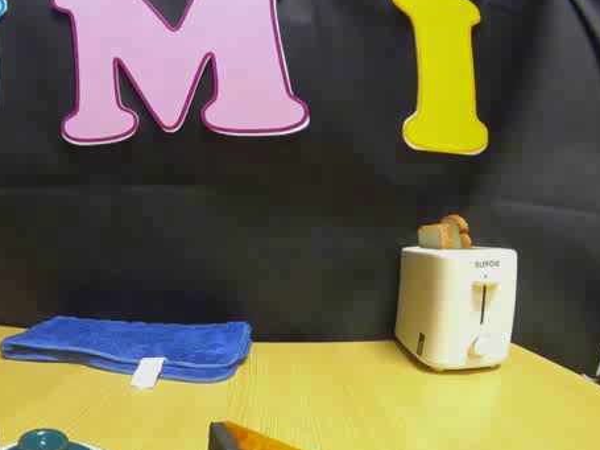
(1) How far is the folded blue towel seen at (127, 347) to the white toaster seen at (458, 308)?
Solution: 445 millimetres
(2) How far is the spot at (157, 254) to the spot at (381, 46)?
Solution: 521 millimetres
(3) How far is the spot at (359, 83) to the spot at (214, 144)?
Solution: 251 millimetres
(4) How far is the spot at (206, 122) to the spot at (293, 170)?
Solution: 153 millimetres
(5) Given the spot at (157, 254) and the white toaster seen at (458, 308), return the one farther from the camera.
Solution: The spot at (157, 254)
(6) What is the distance between the camera and the spot at (381, 46)?
Solution: 611 millimetres
(7) I'd like the distance from the camera to the folded blue towel seen at (127, 347).
Solution: 533 millimetres
